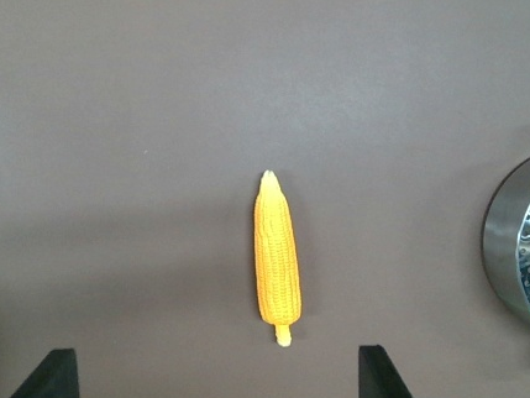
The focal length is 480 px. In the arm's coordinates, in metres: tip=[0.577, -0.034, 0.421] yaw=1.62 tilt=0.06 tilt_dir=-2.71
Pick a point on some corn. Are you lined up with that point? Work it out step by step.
Corn: at (274, 239)
Where the gripper would land: (247, 208)
Gap right in the image ≈ 0.031 m
Gap up in the image ≈ -0.032 m
Image right, in the arm's axes = (cos(yaw), sin(yaw)) = (cos(1.62), sin(1.62)) = (-0.049, 0.999)
Image up, in the arm's axes = (-sin(yaw), cos(yaw)) = (-0.999, -0.049)
Move = gap right · image right + gap up · image up = 0.031 · (-0.049, 0.999) + (-0.032) · (-0.999, -0.049) = (0.030, 0.033) m
New position = tip + move = (0.577, -0.034) + (0.030, 0.033) = (0.607, -0.001) m
Distance to move = √(0.030² + 0.033²) = 0.045 m
Lined up (within 0.02 m)? 0.045 ≥ 0.02, so no
